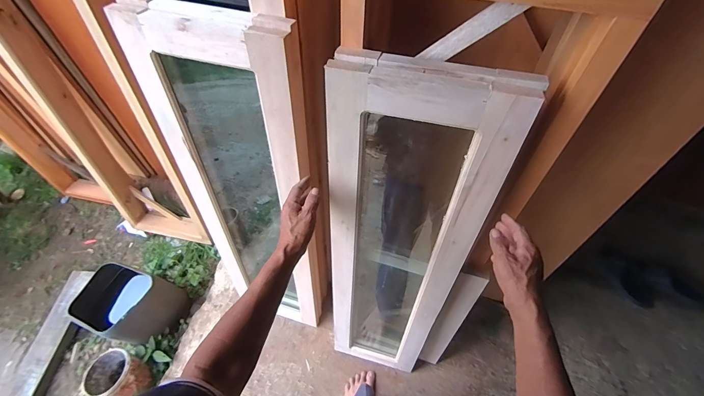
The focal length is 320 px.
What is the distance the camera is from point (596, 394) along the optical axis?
1.248 metres

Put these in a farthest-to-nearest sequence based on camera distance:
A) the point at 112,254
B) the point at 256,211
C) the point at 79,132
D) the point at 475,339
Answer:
the point at 256,211
the point at 112,254
the point at 79,132
the point at 475,339

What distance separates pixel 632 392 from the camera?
123.3 cm

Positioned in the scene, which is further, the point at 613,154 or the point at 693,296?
the point at 693,296

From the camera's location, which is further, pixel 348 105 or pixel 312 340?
pixel 312 340

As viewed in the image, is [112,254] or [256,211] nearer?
[112,254]

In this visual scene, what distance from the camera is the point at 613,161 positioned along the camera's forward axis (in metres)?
0.755

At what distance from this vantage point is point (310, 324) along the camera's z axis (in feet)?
4.484

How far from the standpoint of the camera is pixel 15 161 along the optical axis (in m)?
1.985

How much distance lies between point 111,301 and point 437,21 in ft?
5.615

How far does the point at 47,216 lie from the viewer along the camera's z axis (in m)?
1.879

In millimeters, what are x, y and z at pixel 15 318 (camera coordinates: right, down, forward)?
(-1660, 596, 1595)

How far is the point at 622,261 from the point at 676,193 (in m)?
0.373

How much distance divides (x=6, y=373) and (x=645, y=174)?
8.143 feet

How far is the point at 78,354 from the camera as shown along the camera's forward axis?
147.6 cm

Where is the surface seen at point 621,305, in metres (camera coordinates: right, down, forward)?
(1.153, 0.460, 1.384)

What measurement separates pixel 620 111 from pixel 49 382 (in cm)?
224.1

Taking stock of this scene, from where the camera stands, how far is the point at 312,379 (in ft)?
4.294

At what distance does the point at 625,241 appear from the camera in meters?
1.503

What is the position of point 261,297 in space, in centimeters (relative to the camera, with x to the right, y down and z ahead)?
(-14.3, 15.6, 51.0)

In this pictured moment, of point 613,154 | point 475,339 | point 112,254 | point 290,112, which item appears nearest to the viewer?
point 290,112

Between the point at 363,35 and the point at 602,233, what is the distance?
1.656 meters

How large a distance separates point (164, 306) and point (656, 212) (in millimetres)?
2236
